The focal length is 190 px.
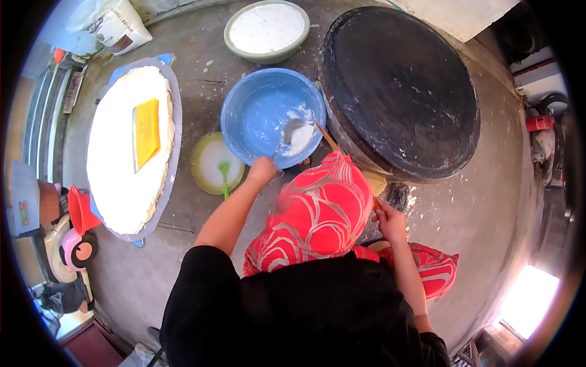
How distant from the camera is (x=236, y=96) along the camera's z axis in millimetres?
597

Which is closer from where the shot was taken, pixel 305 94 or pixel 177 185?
pixel 305 94

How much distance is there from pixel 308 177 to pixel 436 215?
32.16 inches

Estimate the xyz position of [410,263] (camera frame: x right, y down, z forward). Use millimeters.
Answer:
(265, 201, 324)

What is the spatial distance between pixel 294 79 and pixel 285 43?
0.509 ft

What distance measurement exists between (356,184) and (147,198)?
1.546 ft

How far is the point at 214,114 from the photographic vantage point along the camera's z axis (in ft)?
2.344

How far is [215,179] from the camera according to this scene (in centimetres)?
66.3

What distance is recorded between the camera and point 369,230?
712mm

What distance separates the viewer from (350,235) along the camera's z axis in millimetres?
293

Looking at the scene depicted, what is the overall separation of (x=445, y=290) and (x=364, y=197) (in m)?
0.380

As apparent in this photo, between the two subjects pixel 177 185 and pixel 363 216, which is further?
pixel 177 185

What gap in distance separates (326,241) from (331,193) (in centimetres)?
8.0

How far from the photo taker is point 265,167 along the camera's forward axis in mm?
468

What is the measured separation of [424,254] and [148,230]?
74.4cm

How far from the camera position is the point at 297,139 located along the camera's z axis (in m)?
0.680

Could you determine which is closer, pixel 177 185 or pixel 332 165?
pixel 332 165

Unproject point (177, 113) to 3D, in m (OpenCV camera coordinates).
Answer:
(-0.280, -0.146, 0.382)

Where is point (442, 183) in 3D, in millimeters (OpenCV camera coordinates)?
(743, 49, 711)

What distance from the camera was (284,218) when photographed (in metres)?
0.343

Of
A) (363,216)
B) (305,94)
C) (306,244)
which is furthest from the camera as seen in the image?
(305,94)

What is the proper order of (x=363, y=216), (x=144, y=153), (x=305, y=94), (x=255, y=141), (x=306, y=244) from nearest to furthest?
(x=363, y=216)
(x=306, y=244)
(x=144, y=153)
(x=305, y=94)
(x=255, y=141)

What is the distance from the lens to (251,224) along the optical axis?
71.2 cm
